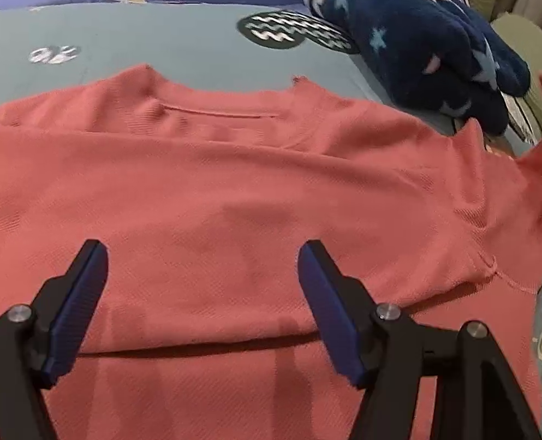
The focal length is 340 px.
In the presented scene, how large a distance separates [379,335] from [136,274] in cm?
9.9

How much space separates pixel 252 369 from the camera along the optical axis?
12.4 centimetres

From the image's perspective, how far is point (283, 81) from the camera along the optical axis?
249 millimetres

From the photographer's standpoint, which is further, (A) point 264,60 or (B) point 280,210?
(A) point 264,60

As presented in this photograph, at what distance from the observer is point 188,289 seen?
13.6cm

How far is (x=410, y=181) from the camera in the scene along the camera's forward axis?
212 millimetres

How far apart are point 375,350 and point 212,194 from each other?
113 millimetres

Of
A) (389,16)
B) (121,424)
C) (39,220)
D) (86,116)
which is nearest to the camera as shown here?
(121,424)

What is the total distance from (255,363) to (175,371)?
31mm

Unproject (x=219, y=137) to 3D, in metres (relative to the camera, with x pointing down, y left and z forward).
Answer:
(-0.049, 0.030, 0.193)

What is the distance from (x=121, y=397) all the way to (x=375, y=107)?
0.771 feet

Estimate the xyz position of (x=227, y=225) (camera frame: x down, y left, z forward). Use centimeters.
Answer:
(0.3, 2.0, 15.6)

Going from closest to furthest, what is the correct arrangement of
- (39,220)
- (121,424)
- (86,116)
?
1. (121,424)
2. (39,220)
3. (86,116)

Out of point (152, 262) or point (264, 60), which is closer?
point (152, 262)

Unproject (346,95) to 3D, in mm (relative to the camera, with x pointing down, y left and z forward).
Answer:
(-99, -66, 260)

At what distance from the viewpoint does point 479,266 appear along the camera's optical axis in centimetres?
18.1

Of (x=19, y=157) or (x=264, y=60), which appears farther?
(x=264, y=60)

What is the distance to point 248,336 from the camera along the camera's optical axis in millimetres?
130

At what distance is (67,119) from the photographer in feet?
0.54

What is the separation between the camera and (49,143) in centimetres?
15.1

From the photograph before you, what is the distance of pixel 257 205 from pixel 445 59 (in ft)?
0.76

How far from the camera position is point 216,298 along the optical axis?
0.14 meters

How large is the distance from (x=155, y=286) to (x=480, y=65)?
32.3 centimetres
